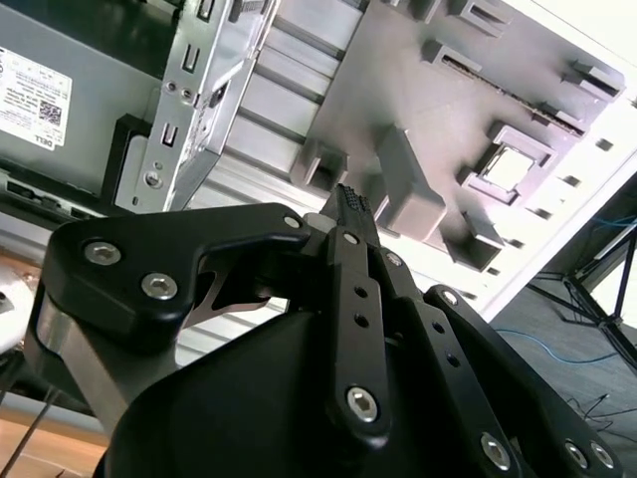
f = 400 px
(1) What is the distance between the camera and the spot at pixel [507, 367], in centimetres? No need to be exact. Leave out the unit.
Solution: 10
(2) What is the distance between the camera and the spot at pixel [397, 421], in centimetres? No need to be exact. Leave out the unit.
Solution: 7
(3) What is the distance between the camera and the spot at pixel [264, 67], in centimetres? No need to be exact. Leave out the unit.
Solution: 33
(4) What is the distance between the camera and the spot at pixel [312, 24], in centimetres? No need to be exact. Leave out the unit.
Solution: 31
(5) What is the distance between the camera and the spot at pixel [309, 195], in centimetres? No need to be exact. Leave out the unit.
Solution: 39
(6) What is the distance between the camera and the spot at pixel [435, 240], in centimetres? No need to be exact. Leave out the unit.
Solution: 41
